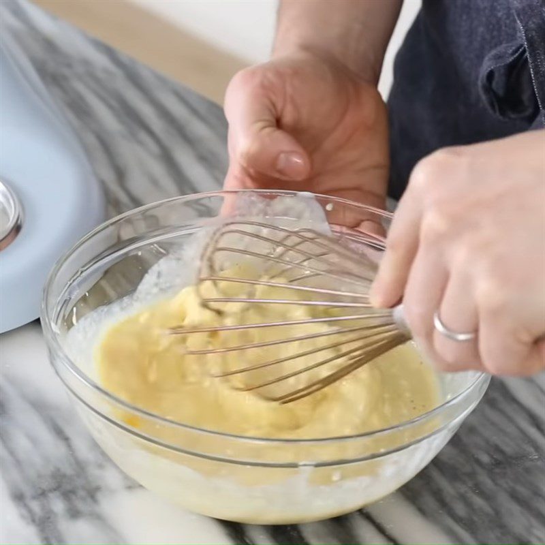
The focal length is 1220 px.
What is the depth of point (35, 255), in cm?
75.2
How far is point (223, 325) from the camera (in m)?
0.68
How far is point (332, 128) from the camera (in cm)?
84.6
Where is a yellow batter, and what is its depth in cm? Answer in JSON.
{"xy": [251, 413], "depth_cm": 63.9}
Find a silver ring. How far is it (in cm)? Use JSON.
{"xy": [449, 332], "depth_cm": 56.5}
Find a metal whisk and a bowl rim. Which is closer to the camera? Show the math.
Metal whisk: pixel (302, 285), depth ≈ 71.4 cm
Bowl rim: pixel (176, 424), depth ≈ 57.2 cm
Depths: 57.2 < 71.4
Closer to the camera: bowl rim
